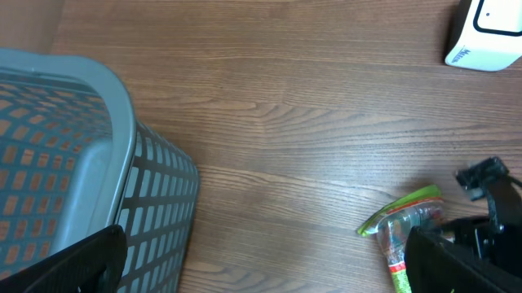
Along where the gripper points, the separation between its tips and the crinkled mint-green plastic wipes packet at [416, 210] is 22.6 cm.
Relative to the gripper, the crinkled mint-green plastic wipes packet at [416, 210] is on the right.
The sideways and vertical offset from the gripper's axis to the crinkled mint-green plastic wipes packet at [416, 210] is 21.9 cm right and 17.2 cm down.
